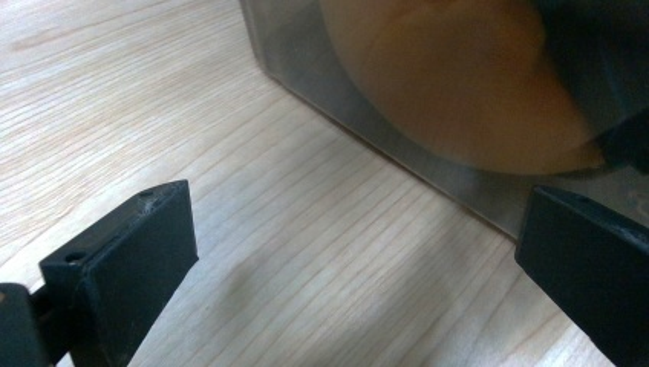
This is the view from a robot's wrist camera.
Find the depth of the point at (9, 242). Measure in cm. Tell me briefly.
About 11.5 cm.
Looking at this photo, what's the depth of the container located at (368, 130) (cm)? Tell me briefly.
Estimated at 12.5 cm.
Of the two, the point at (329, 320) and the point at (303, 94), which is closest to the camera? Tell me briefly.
The point at (329, 320) is nearer.
